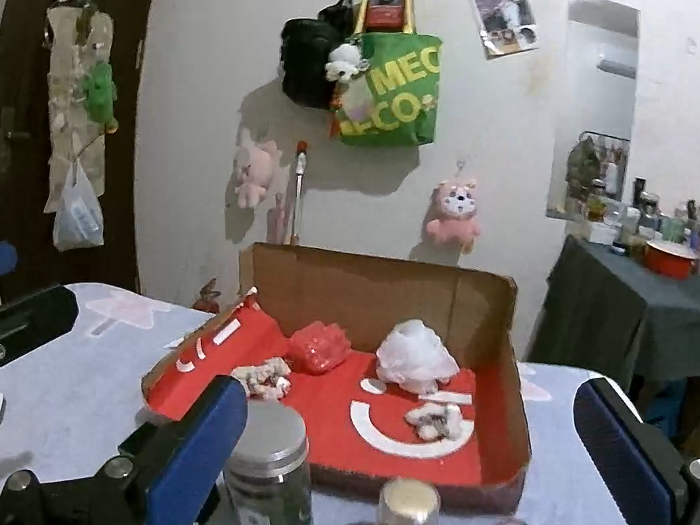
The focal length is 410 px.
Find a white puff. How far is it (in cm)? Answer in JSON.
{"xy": [416, 356], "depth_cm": 46.8}
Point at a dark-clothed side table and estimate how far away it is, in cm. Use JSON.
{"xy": [698, 319], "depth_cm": 79.2}
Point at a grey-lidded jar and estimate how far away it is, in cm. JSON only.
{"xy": [272, 493], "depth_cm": 20.5}
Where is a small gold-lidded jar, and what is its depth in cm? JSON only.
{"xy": [405, 523], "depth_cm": 22.3}
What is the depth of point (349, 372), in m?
0.509
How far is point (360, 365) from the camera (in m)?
0.528
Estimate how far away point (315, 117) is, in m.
1.418
